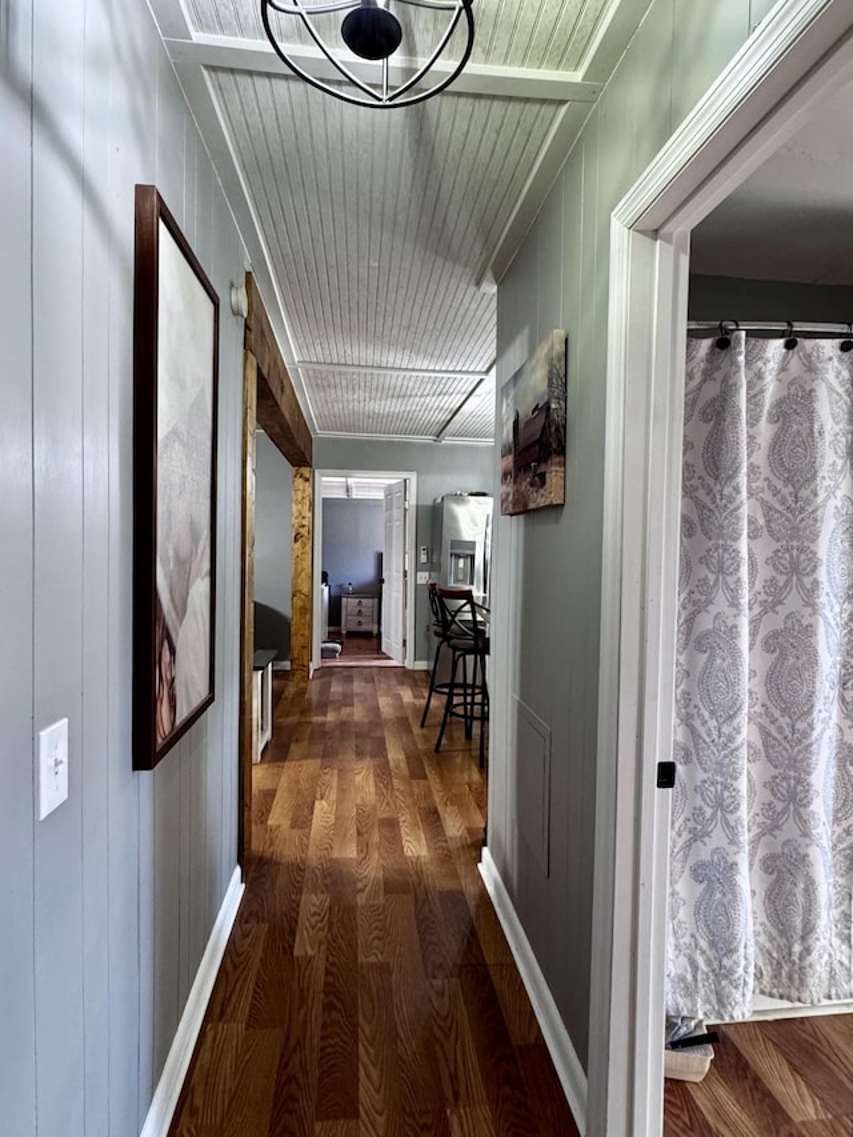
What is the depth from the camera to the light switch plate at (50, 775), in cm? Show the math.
Edges: (52, 723), (52, 812)
Physical size across the view ≈ 13.0 cm
Apparent size = 812 - 723 = 89 px
Focal length ≈ 580 px
Depth = focal length * physical size / apparent size = 580 * 13.0 / 89 = 84.7 cm
